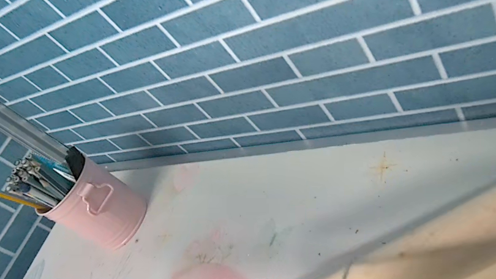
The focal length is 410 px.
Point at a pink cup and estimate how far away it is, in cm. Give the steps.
Pixel: (103, 210)
Edge pixels: (71, 190), (133, 236)
Span in the image = √((133 − 71)² + (236 − 190)²) = 77 px
Real span ≈ 11.3 cm
Depth = focal length × real span / span in the image = 410 × 11.3 / 77 = 60.2 cm
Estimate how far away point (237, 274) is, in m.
0.482
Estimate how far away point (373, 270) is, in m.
0.124
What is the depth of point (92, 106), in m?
0.675
